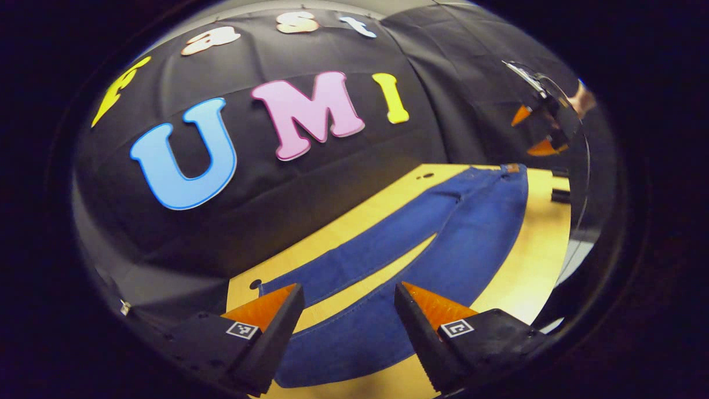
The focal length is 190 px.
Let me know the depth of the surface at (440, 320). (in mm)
71
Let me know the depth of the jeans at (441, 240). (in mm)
401
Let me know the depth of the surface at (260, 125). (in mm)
431
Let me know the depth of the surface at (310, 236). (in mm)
610
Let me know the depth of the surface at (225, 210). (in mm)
425
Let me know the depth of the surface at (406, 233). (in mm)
482
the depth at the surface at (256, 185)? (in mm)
463
